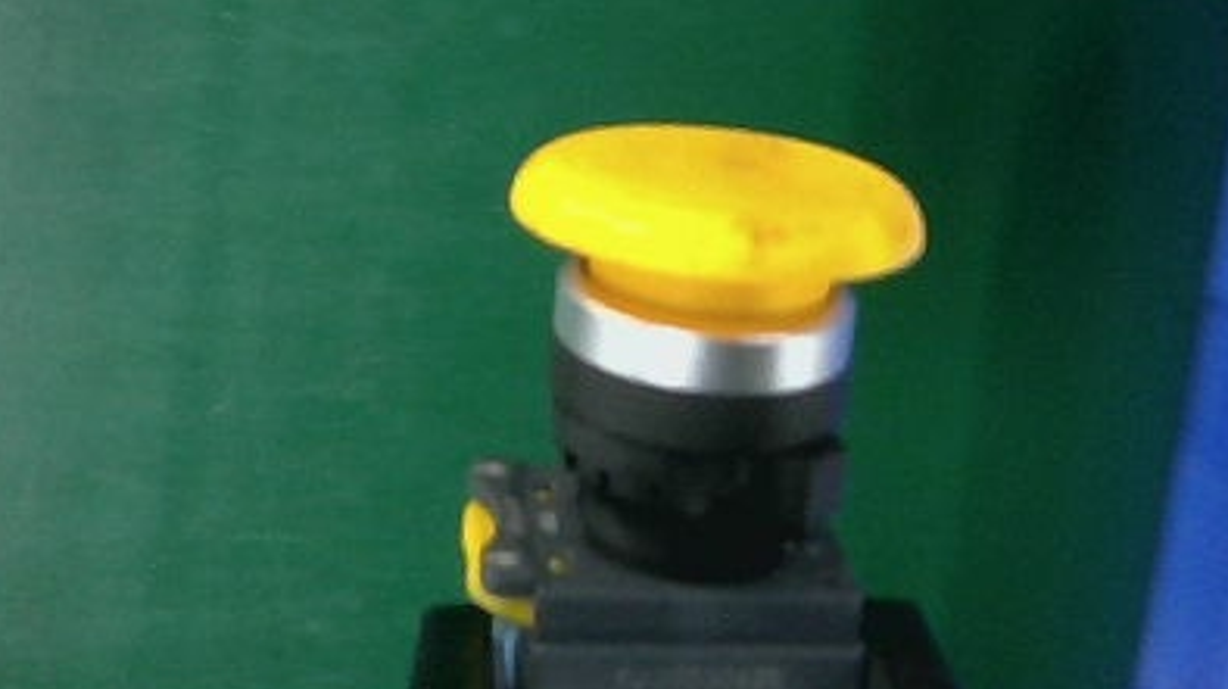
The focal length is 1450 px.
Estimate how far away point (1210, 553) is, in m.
0.298
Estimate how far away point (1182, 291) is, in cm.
27.8
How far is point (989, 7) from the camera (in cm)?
26.4
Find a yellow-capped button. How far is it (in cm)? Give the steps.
Position in the image: (696, 226)
Edges: (528, 227), (924, 227)
Size in the image = 924 - 528 = 396 px
Actual size ~ 4.1 cm
Depth = focal length * actual size / size in the image = 1450 * 4.1 / 396 = 15.0 cm
